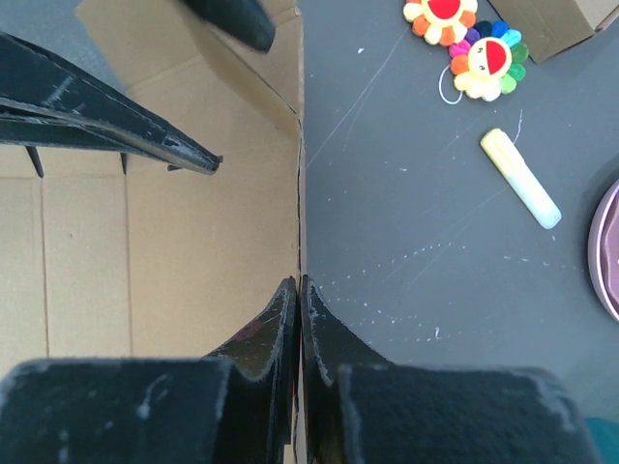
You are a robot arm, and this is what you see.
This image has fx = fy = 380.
Input: Work out how far pixel [87, 59] is from pixel [575, 341]. I need it in centimetres. Answer in a sentence.
Output: That's roughly 54.0 centimetres.
Input: I need to know which of pixel [533, 196] and pixel [159, 279] is farther from the camera. Answer in a sentence.
Output: That would be pixel [533, 196].
Input: So how far away from us is pixel [87, 59] in this picture, in centimetres? Answer in a sentence.
Output: Pixel [87, 59] sits about 28.5 centimetres away.
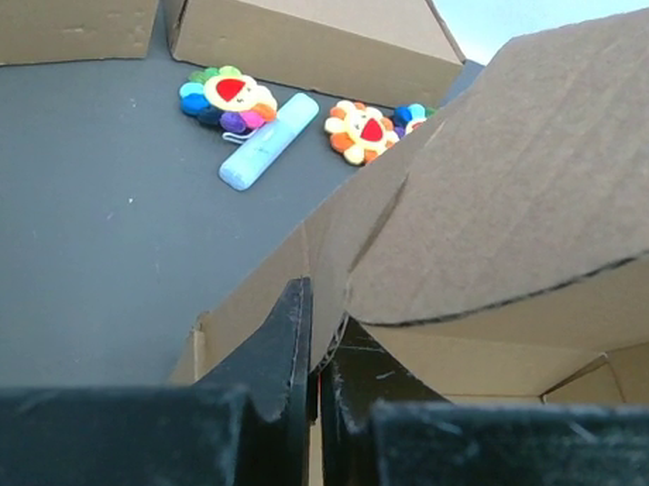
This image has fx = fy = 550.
Input: Work out how far pixel [494, 7] is from pixel [116, 144]. I need it in centimetres. Answer in a sentence.
Output: That's roughly 51.8 centimetres.
Input: I need to know which of pixel [570, 334] and pixel [116, 144] is farther from the camera. Answer in a sentence.
Output: That would be pixel [116, 144].
Input: So how far away from us is pixel [438, 62] in this picture, in centimetres? Answer in a sentence.
Output: Pixel [438, 62] sits about 49.0 centimetres away.
